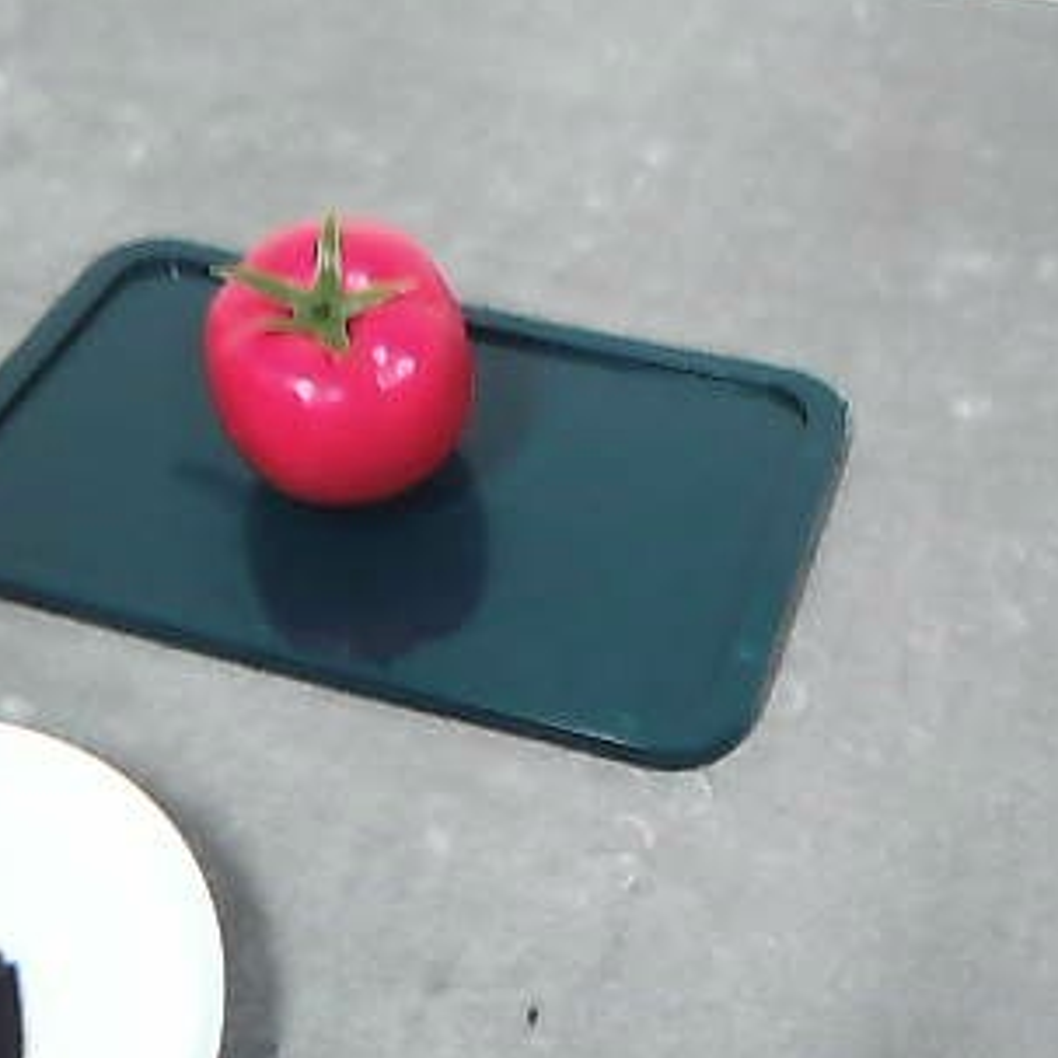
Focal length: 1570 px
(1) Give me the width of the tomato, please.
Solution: Close to 2.9 inches.
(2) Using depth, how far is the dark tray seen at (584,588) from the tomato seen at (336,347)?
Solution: They're about 3.8 inches apart.
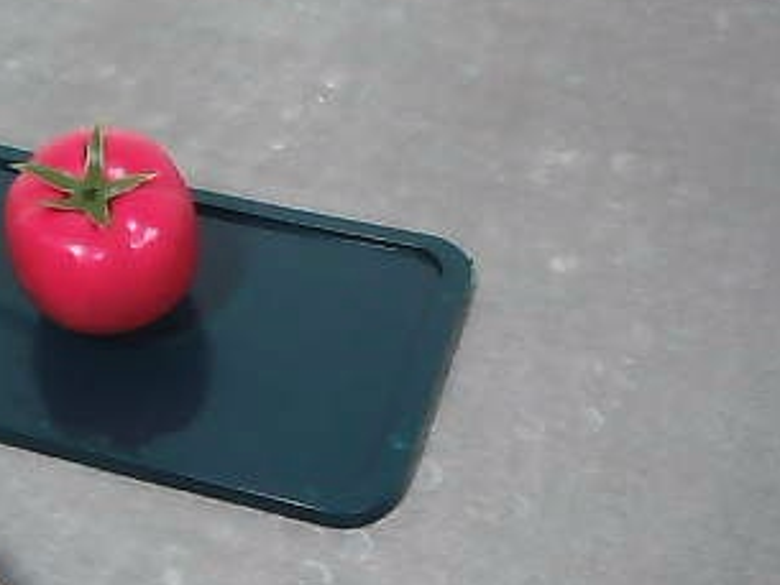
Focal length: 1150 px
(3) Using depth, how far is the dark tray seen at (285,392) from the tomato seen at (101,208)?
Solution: They're about 3.9 inches apart.
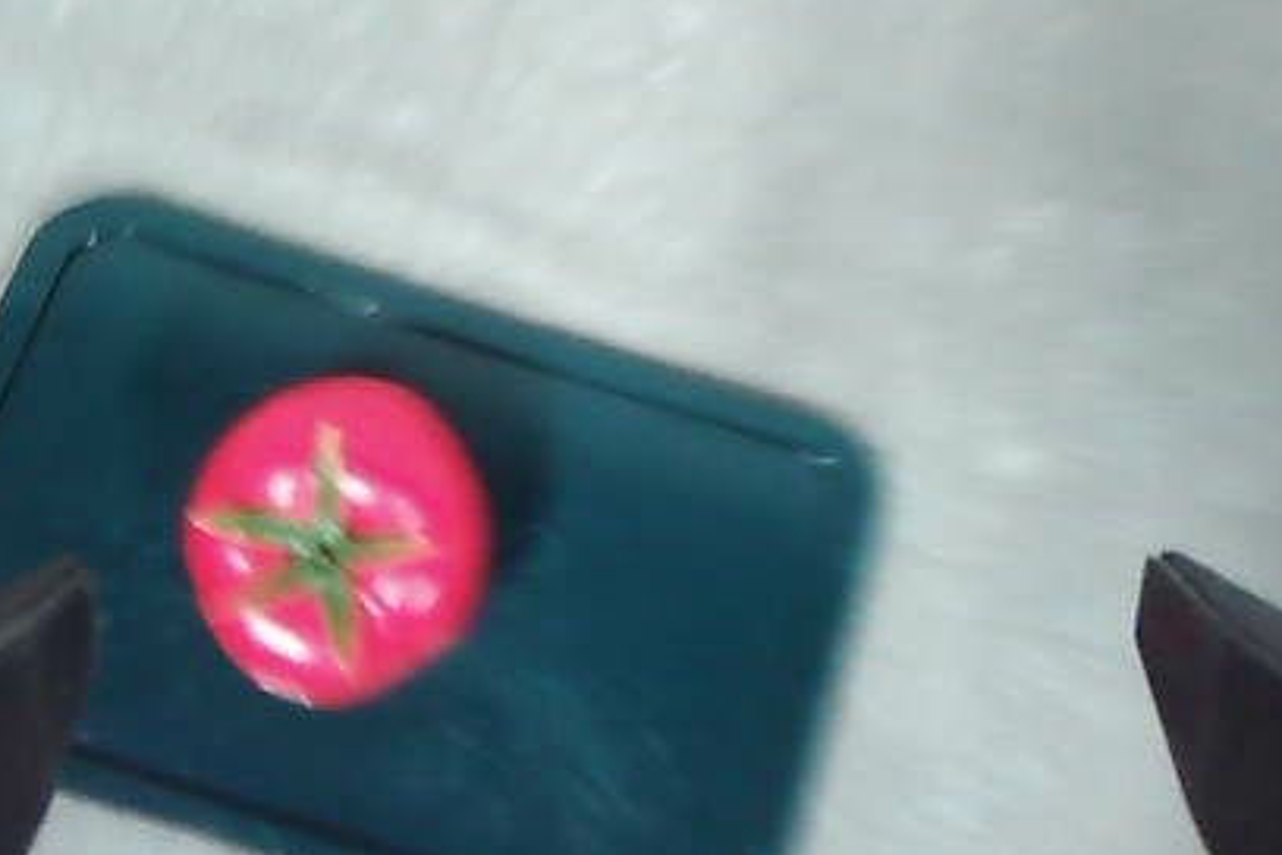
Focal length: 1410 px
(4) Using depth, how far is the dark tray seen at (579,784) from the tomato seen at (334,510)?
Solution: They're about 4.4 inches apart.
